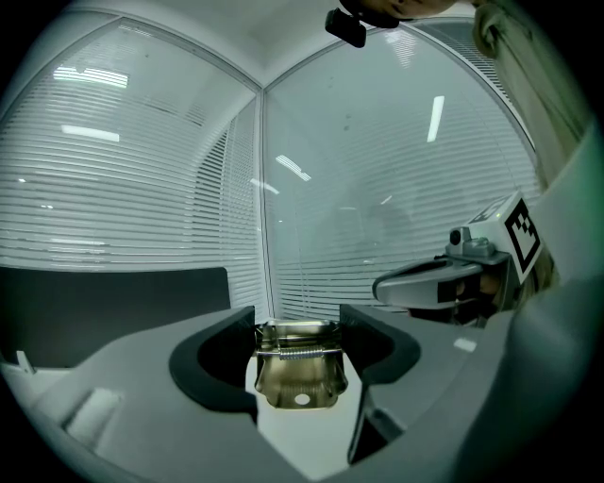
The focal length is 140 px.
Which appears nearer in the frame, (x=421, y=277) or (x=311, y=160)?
(x=421, y=277)

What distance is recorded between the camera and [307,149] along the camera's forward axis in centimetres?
60.6

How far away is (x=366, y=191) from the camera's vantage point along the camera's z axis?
462mm

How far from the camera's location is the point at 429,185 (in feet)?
1.134

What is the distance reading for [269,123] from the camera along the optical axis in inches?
30.54

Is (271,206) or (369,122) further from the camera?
(271,206)

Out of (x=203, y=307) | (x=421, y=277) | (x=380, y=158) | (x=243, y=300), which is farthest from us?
(x=243, y=300)

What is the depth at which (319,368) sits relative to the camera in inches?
2.92

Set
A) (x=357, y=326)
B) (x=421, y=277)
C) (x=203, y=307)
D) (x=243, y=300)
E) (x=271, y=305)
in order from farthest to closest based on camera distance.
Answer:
(x=271, y=305) > (x=243, y=300) > (x=203, y=307) > (x=421, y=277) > (x=357, y=326)

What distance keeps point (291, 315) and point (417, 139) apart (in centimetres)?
89.3

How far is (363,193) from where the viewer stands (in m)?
0.468

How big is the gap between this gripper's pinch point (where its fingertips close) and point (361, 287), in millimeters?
421

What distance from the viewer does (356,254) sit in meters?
0.481

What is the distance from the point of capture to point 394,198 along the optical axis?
41.0 centimetres

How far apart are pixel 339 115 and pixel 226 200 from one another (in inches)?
24.79

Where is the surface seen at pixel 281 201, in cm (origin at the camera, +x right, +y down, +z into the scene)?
(-10.6, -19.2, 67.7)

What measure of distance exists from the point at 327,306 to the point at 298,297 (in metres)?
0.138

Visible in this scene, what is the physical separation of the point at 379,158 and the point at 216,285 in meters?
0.714

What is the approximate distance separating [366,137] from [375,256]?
45.6 centimetres

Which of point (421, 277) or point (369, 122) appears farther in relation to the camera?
point (369, 122)

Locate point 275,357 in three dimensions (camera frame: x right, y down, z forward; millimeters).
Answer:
(-18, 75, 76)

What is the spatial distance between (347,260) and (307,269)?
17.7 centimetres

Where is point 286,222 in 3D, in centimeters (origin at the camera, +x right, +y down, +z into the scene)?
(-7.9, -8.6, 65.8)

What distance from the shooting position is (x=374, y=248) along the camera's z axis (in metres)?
0.447

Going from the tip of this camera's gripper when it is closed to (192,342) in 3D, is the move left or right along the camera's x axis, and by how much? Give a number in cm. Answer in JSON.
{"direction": "left", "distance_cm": 4.6}

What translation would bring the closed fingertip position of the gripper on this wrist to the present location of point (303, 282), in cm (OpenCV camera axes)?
(-0.8, 12.8, 48.7)

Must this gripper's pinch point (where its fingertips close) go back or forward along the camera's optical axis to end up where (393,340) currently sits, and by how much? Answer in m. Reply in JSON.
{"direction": "back", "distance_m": 0.068}
